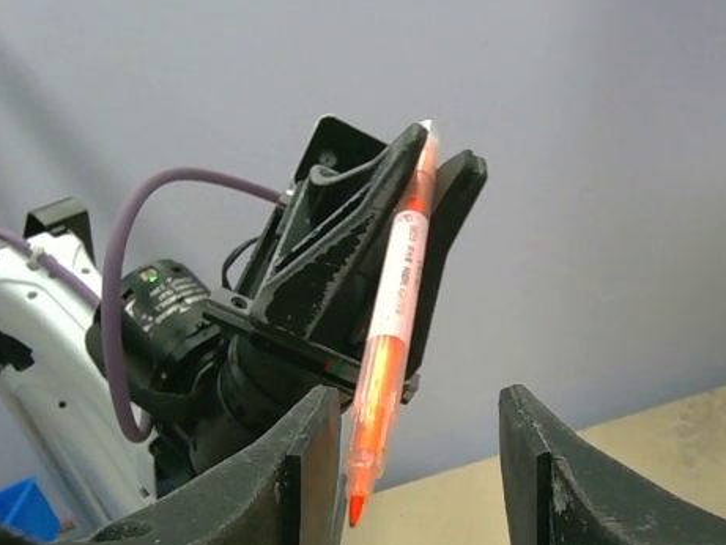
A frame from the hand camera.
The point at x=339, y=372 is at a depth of 9 inches.
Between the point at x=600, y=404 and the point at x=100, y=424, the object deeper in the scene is the point at x=600, y=404.
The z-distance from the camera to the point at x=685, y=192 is 29 inches.
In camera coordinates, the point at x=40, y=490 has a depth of 39 inches.
